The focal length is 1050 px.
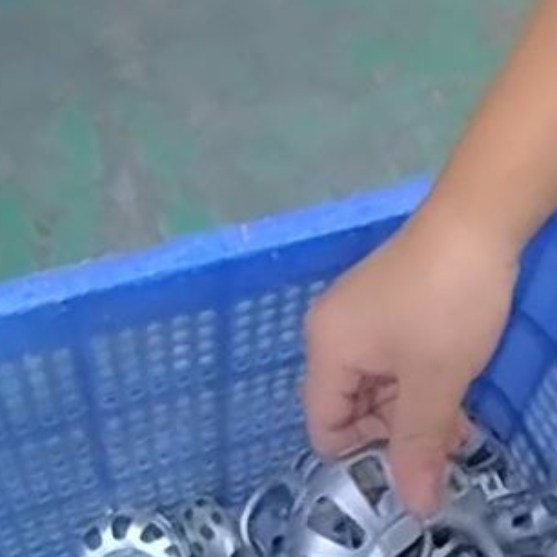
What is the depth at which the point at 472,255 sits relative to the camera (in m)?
0.382

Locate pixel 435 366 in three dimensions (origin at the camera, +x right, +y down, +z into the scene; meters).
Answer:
(0.058, 0.032, 0.388)

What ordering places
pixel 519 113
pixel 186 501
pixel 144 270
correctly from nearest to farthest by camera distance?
pixel 519 113
pixel 144 270
pixel 186 501

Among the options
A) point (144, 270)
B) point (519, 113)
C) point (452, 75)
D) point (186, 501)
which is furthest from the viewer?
point (452, 75)

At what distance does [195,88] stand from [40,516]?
2.726 ft

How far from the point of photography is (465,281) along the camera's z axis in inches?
15.10

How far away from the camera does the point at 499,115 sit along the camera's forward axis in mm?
379

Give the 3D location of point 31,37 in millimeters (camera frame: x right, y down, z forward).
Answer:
(-328, -321, 1388)

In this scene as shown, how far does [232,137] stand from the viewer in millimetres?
1294

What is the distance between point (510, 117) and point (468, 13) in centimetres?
108.3

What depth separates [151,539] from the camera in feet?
2.038

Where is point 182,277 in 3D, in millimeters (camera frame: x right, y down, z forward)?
(-43, -1, 473)

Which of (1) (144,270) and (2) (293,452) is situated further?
(2) (293,452)

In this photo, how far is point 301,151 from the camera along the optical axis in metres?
1.289

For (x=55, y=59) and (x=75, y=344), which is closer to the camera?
(x=75, y=344)

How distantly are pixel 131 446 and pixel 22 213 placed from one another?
0.721 meters

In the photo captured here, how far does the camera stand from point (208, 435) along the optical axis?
0.613 meters

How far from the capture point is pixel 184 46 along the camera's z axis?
139.5 centimetres

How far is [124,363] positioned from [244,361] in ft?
0.226

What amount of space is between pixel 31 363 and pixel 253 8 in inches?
41.10

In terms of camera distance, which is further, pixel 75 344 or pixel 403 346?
pixel 75 344

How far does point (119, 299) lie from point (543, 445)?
29.1 cm

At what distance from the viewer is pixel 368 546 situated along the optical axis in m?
0.387
